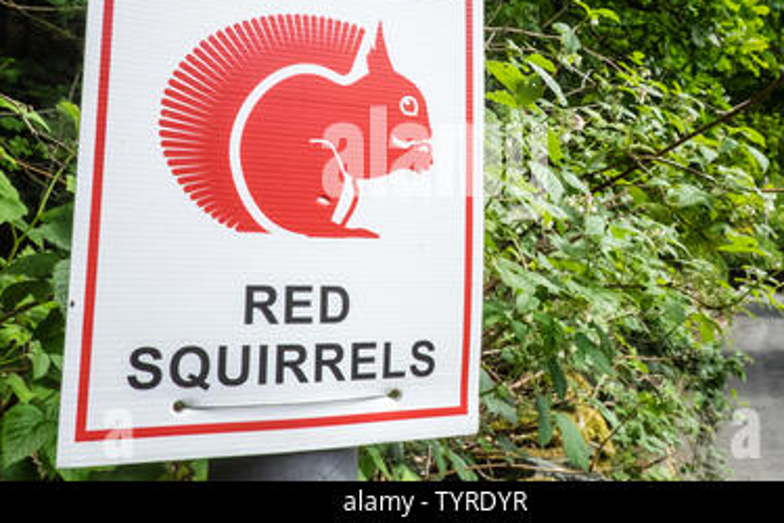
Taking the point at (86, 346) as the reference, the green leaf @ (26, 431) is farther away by 259 mm.
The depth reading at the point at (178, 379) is 849 mm.
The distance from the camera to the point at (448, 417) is 935 mm.
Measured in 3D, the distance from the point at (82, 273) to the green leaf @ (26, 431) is 354 mm.
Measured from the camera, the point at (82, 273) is 828 mm away.
